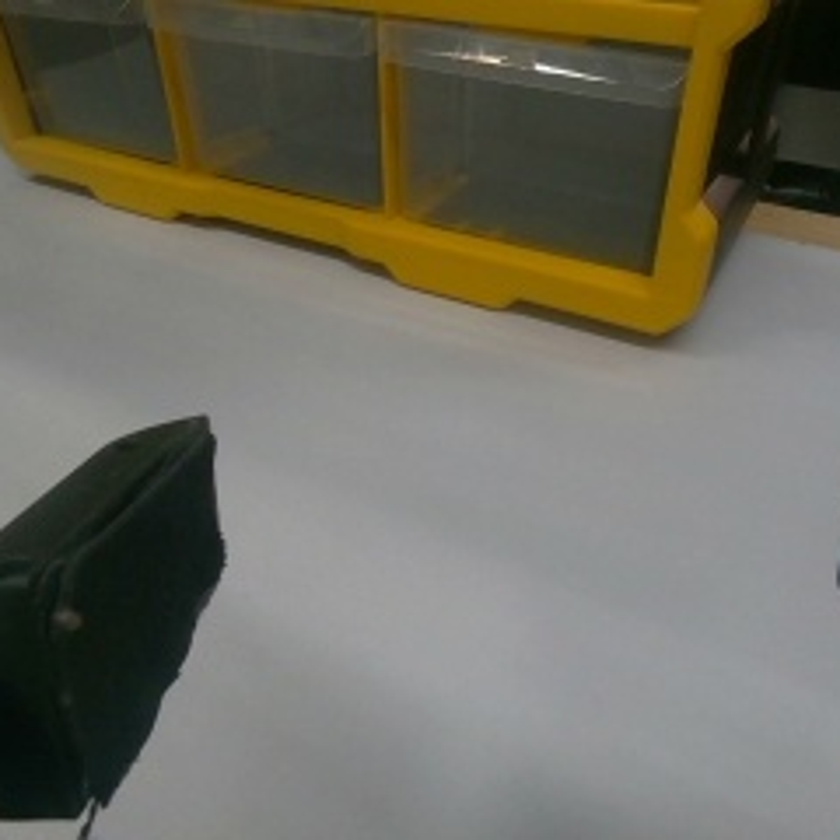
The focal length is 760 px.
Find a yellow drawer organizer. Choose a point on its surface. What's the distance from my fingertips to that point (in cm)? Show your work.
Where the fingertips would meet: pixel (514, 463), depth: about 11.2 cm
Yellow drawer organizer: pixel (519, 148), depth: about 28.9 cm
Ahead = object depth - fingertip depth = 28.9 - 11.2 = 17.7 cm
Right of the fingertips: about 1.6 cm
Down from the fingertips: about -10.9 cm
Total distance = sqrt(ahead^2 + right^2 + down^2) = sqrt(17.7^2 + 1.6^2 + (-10.9)^2) = 20.8 cm
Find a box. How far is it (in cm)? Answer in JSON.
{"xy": [278, 61], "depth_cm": 31.9}
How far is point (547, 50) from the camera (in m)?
0.257
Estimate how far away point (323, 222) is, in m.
0.344
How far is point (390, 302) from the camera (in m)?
0.327
